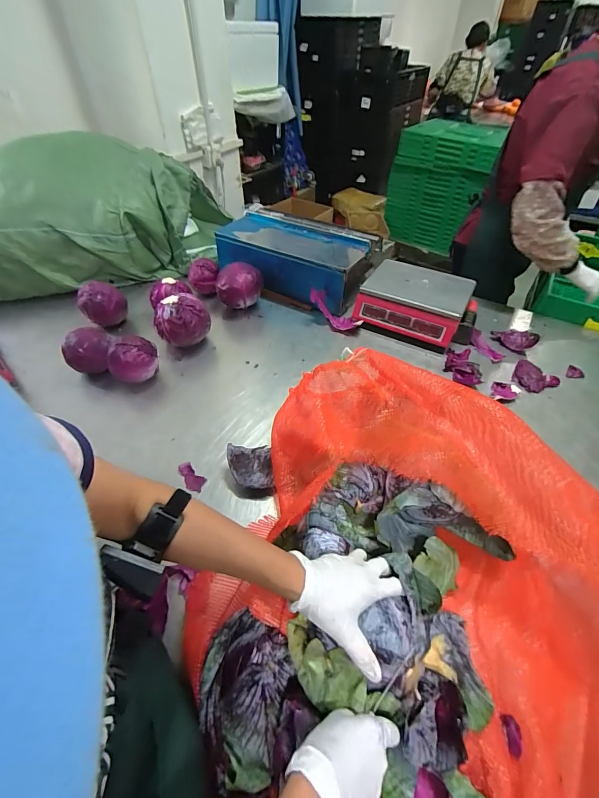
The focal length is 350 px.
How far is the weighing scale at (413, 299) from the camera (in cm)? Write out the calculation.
Endpoints: (362, 283), (463, 317)
Actual span ~ 33.0 cm
Span in pixels = sqrt((463 - 362)**2 + (317 - 283)**2) = 107 px
Distance from the camera = focal length * actual span / span in pixels = 350 * 33.0 / 107 = 107.9 cm
